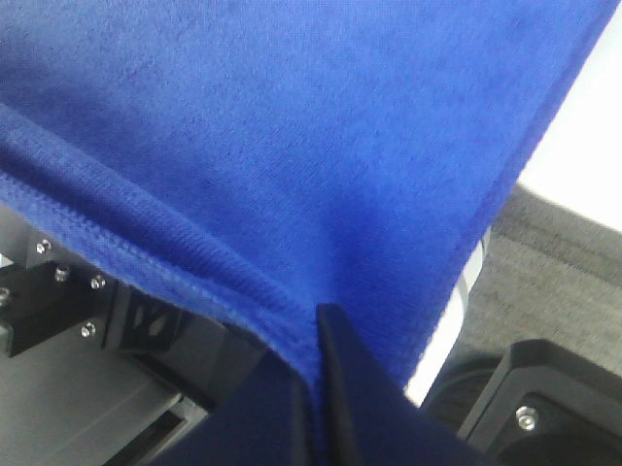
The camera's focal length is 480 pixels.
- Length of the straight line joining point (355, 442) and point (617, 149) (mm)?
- That's roughly 209 mm.
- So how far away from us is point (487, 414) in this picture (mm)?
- Looks like 226 mm.
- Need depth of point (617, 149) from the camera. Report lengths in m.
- Its depth is about 0.218 m.
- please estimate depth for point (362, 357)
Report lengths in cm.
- Around 9.1 cm.
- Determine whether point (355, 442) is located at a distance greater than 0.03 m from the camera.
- yes
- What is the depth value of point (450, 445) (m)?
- Point (450, 445) sits about 0.065 m away.
